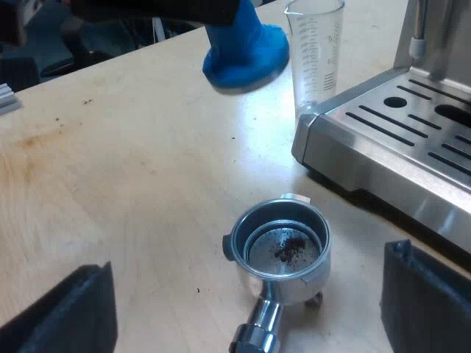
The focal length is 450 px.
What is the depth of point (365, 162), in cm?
33.5
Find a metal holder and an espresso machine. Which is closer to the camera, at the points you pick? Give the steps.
Metal holder: at (278, 242), depth ≈ 27.9 cm
Espresso machine: at (391, 137), depth ≈ 34.0 cm
Comparison: 27.9 < 34.0
Closer: metal holder
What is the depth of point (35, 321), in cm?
7.6
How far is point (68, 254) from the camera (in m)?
0.359
